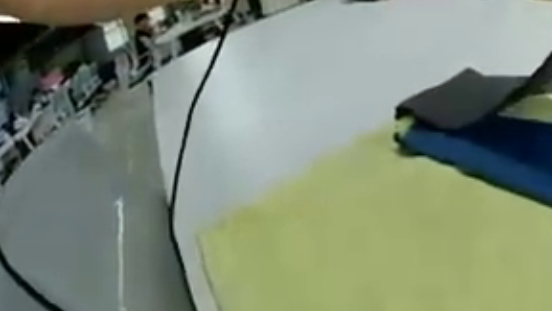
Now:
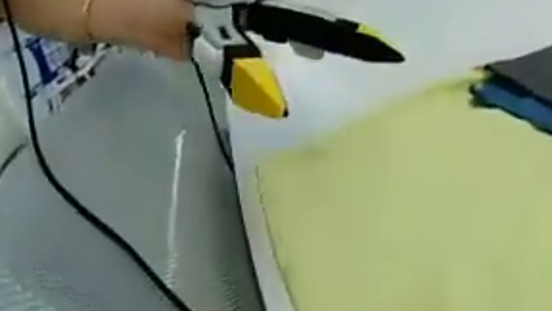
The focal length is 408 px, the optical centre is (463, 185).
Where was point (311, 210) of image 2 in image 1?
[253, 272]
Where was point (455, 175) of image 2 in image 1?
[387, 226]
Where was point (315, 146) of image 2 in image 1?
[250, 207]
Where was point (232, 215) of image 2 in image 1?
[179, 282]
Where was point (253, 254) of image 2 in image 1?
out of view
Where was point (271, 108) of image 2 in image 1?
moved
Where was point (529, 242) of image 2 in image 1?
[465, 286]
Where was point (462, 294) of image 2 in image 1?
out of view
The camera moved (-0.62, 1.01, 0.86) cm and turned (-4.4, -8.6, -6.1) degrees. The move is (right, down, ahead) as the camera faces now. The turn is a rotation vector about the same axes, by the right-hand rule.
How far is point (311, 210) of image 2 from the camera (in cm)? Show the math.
Match in image 1: (253, 272)
Lens distortion: too large to triangulate
Depth ≈ 28.7 cm
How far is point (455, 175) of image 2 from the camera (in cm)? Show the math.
Match in image 1: (387, 226)
Lens distortion: small
With the camera's turn undone = (387, 226) rotated by (4.4, 8.6, 6.1) degrees = (447, 189)
Shift in y = 189 − 175 = 14 px
Pixels from centre = 189 − 185 = 4 px
Depth = (focal length × move down − pixels from centre × move ahead) ÷ shift = (408 × 1.01 − 4 × 0.86) ÷ 14 = (412.08 − 3.44) ÷ 14 = 408.64 ÷ 14 = 29.2 cm
